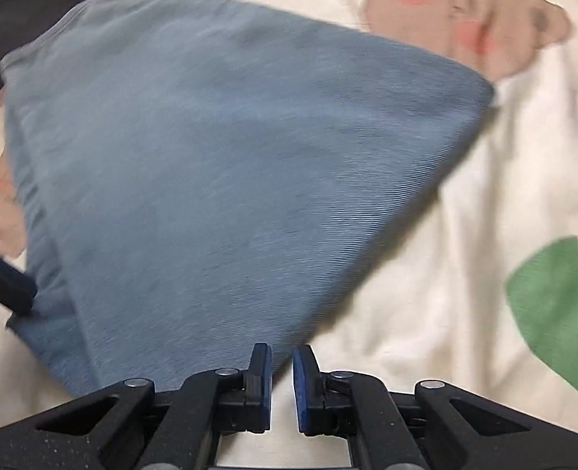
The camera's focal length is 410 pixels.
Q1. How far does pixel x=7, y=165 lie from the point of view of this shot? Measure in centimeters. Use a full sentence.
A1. The distance between the lens and pixel x=7, y=165 is 41.1 cm.

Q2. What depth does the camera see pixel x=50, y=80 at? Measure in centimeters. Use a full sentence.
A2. From the viewpoint of this photo, pixel x=50, y=80 is 38.6 cm away.

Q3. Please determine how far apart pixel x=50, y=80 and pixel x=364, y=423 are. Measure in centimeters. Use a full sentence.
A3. The straight-line distance between pixel x=50, y=80 and pixel x=364, y=423 is 46.6 cm.

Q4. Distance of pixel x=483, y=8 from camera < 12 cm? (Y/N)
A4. N

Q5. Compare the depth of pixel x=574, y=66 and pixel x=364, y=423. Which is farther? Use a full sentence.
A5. Of the two, pixel x=574, y=66 and pixel x=364, y=423, the farther is pixel x=574, y=66.

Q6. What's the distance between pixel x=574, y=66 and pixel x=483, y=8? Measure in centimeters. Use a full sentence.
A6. The vector from pixel x=574, y=66 to pixel x=483, y=8 has a length of 9.6 cm.

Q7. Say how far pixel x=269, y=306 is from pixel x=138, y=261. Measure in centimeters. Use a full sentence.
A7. The vector from pixel x=269, y=306 to pixel x=138, y=261 has a length of 9.2 cm.

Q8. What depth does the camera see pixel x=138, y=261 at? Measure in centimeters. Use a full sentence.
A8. The camera depth at pixel x=138, y=261 is 23.7 cm.

